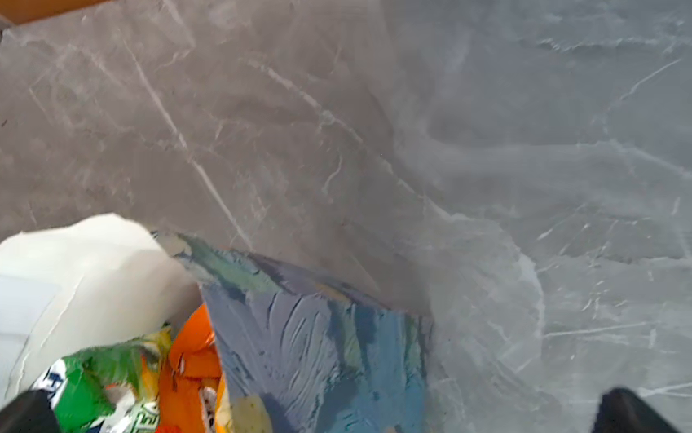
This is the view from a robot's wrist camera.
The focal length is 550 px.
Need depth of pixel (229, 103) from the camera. ~574 mm.
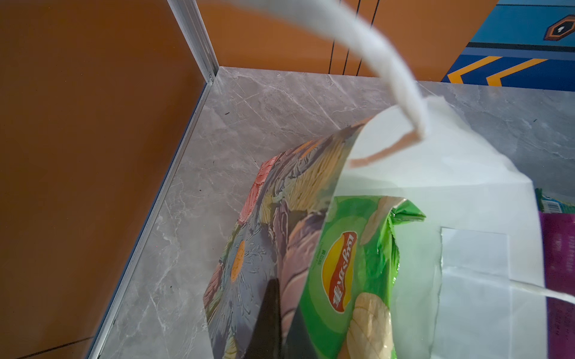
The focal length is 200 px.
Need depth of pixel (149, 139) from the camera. ~417 mm.
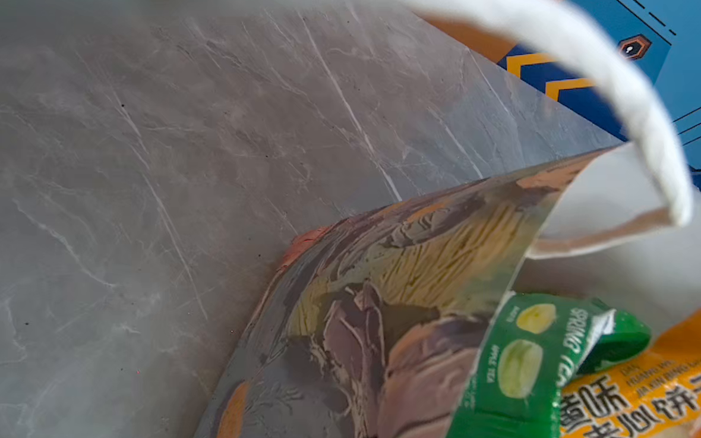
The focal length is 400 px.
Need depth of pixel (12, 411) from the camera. ~259 mm.
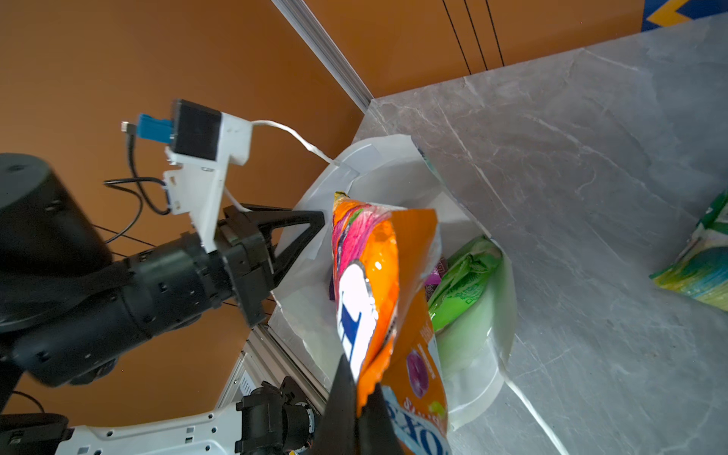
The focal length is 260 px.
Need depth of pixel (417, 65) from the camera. ~664 mm.
